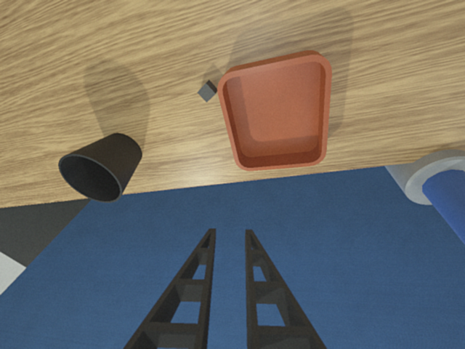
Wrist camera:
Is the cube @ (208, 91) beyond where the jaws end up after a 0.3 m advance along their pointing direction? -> No
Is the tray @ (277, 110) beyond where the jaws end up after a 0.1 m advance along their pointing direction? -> Yes
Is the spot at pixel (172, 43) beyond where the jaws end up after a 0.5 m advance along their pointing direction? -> No
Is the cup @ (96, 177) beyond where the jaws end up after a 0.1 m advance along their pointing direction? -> Yes
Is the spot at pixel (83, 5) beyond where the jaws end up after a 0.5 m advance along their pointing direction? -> No
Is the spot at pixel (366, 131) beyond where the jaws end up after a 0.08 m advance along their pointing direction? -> Yes
